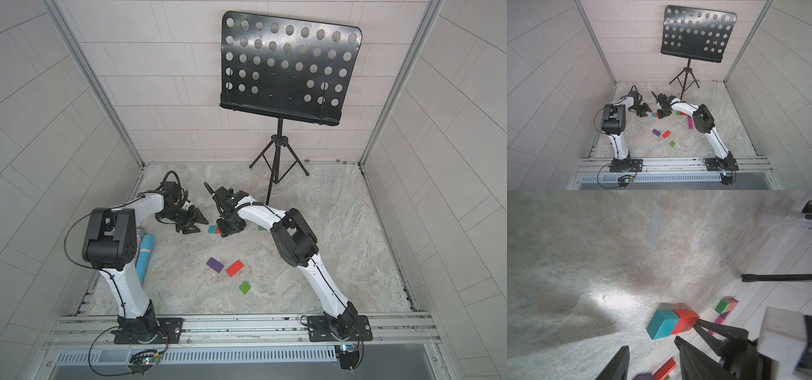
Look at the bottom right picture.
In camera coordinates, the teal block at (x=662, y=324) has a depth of 114 mm.
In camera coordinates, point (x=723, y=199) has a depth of 91 mm.
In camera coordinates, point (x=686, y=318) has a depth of 143 mm.
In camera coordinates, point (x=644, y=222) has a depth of 64 mm.
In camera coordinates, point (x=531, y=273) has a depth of 48 mm.
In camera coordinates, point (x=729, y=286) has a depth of 235 mm.
